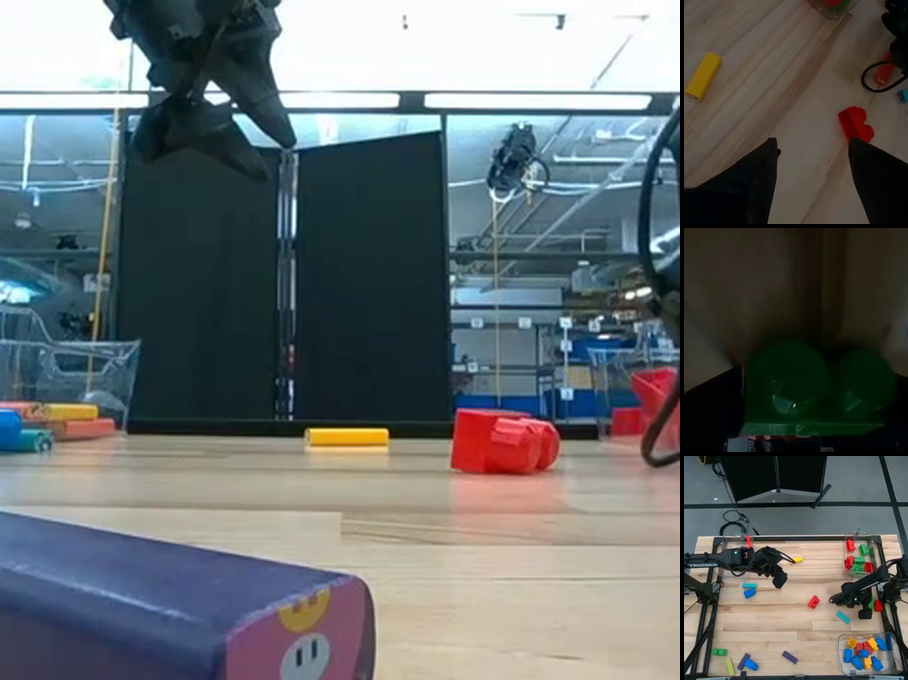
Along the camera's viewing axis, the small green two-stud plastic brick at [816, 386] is 0.07 m out.
